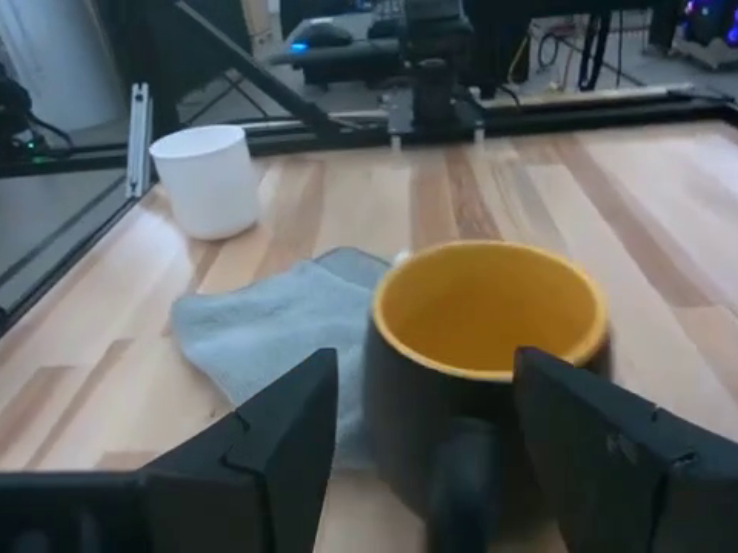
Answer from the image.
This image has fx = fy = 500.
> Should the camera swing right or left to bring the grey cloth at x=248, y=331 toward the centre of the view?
left
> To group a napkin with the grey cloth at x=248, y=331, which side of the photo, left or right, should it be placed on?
left
